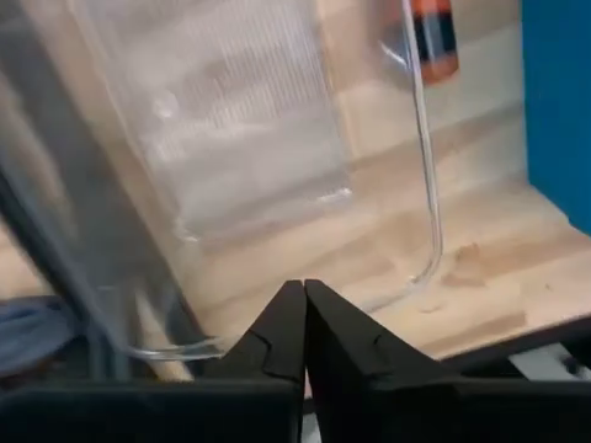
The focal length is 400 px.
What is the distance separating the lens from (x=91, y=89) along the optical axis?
0.229 metres

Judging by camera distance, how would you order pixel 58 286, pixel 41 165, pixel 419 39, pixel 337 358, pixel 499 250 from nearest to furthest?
pixel 337 358 < pixel 419 39 < pixel 41 165 < pixel 58 286 < pixel 499 250

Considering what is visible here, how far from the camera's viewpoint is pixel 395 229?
28.4 cm

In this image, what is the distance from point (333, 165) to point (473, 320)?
0.567 ft

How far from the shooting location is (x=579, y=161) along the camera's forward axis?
0.211 metres

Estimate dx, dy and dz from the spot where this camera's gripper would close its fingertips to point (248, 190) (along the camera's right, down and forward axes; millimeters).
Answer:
(-34, -41, 154)

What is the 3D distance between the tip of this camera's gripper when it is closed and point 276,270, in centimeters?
18.3

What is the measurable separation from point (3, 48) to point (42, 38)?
21 millimetres

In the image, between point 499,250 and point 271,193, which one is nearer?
point 271,193

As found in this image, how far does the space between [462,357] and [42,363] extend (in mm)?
322

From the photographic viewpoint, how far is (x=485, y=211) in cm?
28.3

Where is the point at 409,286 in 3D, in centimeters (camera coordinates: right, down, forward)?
(8.4, 4.8, 30.4)

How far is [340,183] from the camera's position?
0.267 metres

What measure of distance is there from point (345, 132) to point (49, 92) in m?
0.178

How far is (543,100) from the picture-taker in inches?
9.08

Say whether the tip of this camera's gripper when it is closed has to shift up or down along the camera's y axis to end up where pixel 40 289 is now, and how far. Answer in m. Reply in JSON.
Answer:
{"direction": "down", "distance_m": 0.029}

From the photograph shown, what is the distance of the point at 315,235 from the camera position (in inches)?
11.09

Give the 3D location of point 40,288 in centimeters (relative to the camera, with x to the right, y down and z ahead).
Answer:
(-18.3, 4.8, 27.1)

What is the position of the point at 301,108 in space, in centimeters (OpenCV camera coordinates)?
(0.3, -6.9, 24.5)

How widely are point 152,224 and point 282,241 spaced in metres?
0.091

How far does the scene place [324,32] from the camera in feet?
0.748

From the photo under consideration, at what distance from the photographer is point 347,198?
27.2 cm

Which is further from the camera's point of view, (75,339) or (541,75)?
(75,339)

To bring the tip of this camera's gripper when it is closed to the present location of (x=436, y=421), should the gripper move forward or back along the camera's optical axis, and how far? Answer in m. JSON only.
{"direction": "back", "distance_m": 0.069}

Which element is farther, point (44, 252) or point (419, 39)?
point (44, 252)

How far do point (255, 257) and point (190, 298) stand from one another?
0.060 m

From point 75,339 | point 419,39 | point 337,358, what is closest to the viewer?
point 337,358
